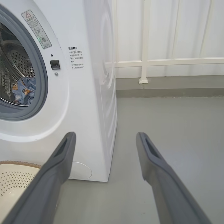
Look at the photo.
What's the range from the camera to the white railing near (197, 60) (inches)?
Seen from the camera, the white railing near (197, 60) lies at a depth of 43.1 inches.

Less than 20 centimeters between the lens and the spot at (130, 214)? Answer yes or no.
No.

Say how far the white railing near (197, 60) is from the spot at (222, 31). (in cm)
The estimated distance from the spot at (222, 31) to the white railing near (197, 60) is 23.8 centimeters.

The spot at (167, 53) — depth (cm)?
The spot at (167, 53) has a depth from the camera of 112.8 centimeters.

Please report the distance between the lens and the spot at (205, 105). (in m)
The depth of the spot at (205, 105) is 1.001 meters.

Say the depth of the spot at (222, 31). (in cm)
The z-distance from the camera to the spot at (222, 31) is 103.8 centimeters.

